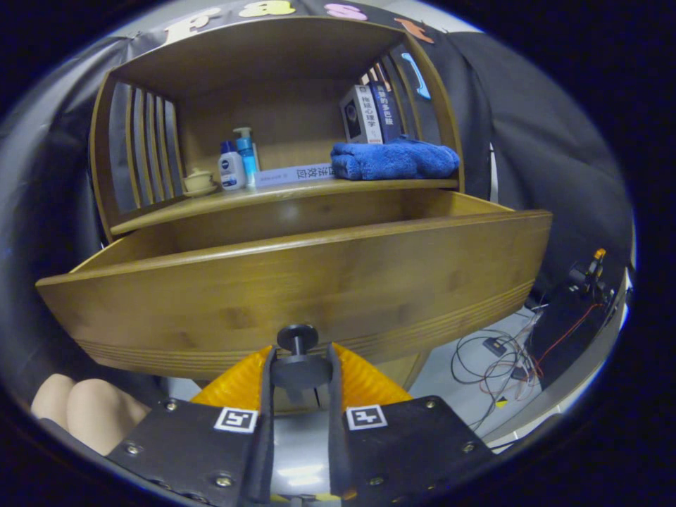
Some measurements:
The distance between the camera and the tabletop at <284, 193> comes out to 26.6 cm.
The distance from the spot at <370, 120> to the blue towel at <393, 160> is 23.1 cm.
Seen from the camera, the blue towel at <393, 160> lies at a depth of 27.1 cm.
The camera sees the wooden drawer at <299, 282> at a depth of 12.8 cm.
